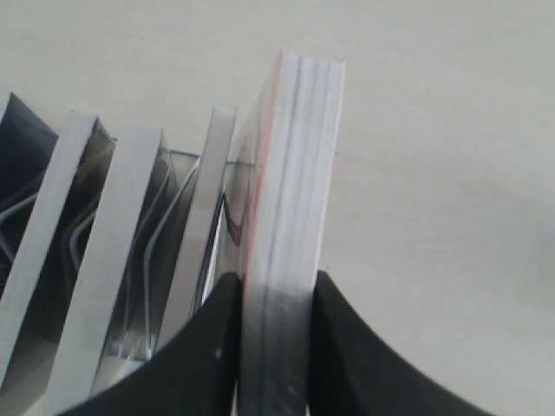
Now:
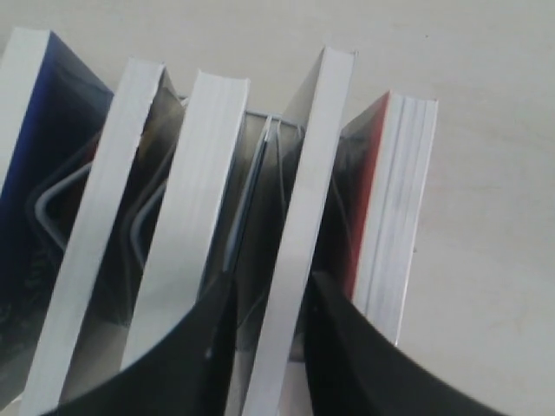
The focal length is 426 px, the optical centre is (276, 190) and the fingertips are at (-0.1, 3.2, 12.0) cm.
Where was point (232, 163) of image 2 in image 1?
[154, 192]
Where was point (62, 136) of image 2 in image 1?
[15, 170]
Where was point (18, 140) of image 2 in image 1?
out of view
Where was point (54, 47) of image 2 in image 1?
[13, 103]
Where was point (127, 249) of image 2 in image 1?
[66, 257]
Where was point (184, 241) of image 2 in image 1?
[109, 247]
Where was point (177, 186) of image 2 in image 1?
[105, 205]
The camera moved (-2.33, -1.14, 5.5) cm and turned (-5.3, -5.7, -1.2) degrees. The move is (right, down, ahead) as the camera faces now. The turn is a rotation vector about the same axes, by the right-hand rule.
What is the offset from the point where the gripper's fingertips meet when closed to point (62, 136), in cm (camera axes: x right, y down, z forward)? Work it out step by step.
Match in image 1: (15, 170)
Lens distortion: small
Without the rotation = (15, 170) rotated by (5.3, 5.7, 1.2) degrees = (69, 128)
Parallax in y = 128 - 136 = -8 px, too small to triangulate
Depth ~ 16.8 cm
Right of the camera = (x - centre x) * depth / focal length = (62 - 276) * 16.8 / 426 = -8.4 cm
Down from the camera = (y - centre y) * depth / focal length = (136 - 190) * 16.8 / 426 = -2.1 cm
Offset = (right, down, depth) - fingertips = (-8.4, -2.1, 16.8) - (-0.1, 3.2, 12.0) = (-8.3, -5.3, 4.8) cm
Would closing now pinch that exact spot? no
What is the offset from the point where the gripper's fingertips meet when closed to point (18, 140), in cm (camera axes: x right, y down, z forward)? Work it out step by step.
Match in image 1: out of view, so can't triangulate
Depth ~ 13.9 cm
Right of the camera = (x - centre x) * depth / focal length = (18 - 276) * 13.9 / 426 = -8.4 cm
Down from the camera = (y - centre y) * depth / focal length = (140 - 190) * 13.9 / 426 = -1.6 cm
Offset = (right, down, depth) - fingertips = (-8.4, -1.6, 13.9) - (-0.1, 3.2, 12.0) = (-8.3, -4.8, 1.9) cm
Would closing now pinch that exact spot? no
